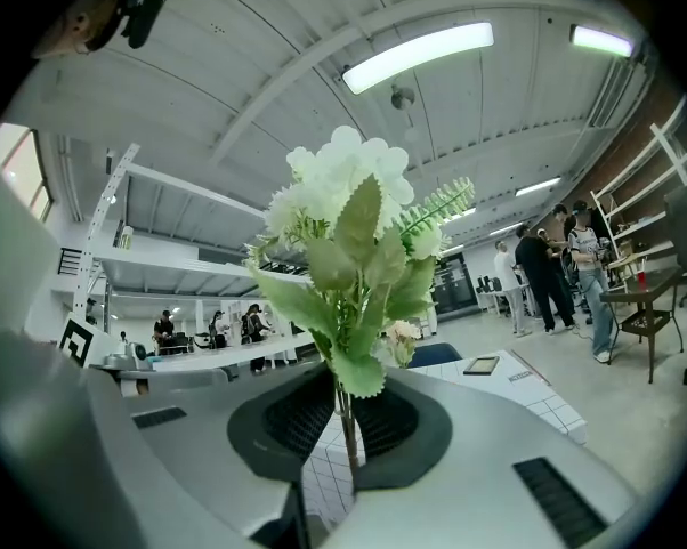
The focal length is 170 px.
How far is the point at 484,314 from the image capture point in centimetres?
439.6

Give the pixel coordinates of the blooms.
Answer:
(346, 206)

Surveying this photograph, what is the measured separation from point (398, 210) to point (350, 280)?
0.053 meters

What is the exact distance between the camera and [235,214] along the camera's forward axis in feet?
3.275

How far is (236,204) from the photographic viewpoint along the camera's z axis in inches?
37.07

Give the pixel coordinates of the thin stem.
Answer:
(346,422)

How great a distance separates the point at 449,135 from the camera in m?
1.652

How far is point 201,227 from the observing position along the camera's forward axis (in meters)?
1.010

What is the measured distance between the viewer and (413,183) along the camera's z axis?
2.231 m

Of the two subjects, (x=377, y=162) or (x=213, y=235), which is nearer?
(x=377, y=162)

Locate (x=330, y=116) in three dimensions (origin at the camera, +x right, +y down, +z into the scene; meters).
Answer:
(-0.130, -1.579, 1.372)

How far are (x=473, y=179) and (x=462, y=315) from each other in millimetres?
3976

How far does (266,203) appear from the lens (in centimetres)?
235.6

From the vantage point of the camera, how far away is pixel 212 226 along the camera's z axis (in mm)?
1045

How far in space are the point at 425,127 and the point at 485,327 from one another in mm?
4506

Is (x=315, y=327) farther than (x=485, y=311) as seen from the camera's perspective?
No

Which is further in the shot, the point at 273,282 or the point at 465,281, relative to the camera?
the point at 465,281

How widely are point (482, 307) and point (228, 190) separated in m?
6.603

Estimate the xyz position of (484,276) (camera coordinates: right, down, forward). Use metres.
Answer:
(4.141, 0.058, 4.245)
